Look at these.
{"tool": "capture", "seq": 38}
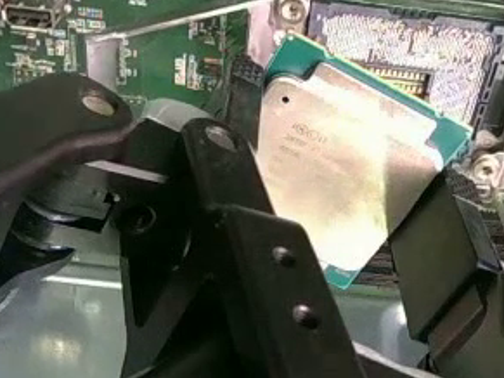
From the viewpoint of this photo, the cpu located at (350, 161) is 5.8in away.
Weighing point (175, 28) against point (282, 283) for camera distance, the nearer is point (282, 283).
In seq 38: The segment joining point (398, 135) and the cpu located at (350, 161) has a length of 0.5in.
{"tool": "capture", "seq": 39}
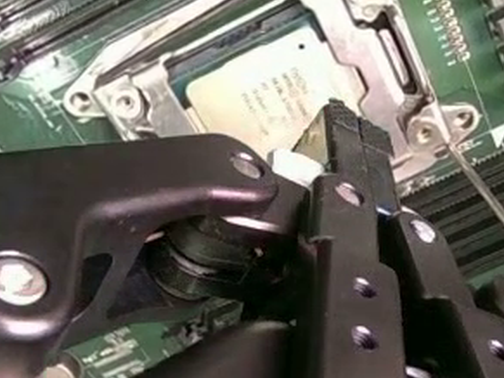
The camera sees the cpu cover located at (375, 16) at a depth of 7.1in.
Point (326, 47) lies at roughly 7.1in from the camera.
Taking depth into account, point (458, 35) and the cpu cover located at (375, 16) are 1.0in apart.
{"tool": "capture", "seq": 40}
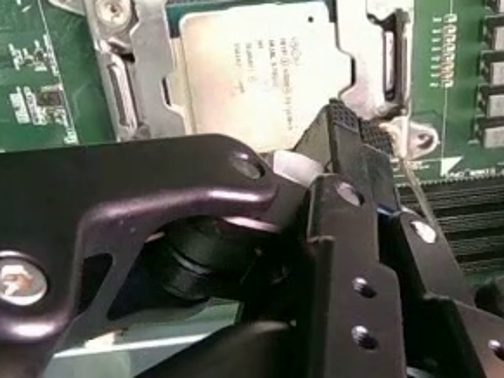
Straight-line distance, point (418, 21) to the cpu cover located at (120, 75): 3.2in.
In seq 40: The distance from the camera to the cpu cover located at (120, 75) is 7.1in.
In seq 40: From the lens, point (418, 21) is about 7.2in away.
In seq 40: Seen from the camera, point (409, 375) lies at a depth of 3.7in.
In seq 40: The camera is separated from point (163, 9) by 6.7in.
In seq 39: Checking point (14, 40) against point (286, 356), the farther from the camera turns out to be point (14, 40).
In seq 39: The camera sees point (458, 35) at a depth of 7.3in.
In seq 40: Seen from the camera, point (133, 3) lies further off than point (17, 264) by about 3.8in.
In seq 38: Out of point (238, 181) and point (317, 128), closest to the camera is point (238, 181).
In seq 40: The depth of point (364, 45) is 7.0in.
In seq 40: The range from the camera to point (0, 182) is 3.4in.
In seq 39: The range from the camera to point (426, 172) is 8.1in.
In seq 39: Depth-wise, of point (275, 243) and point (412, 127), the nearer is point (275, 243).
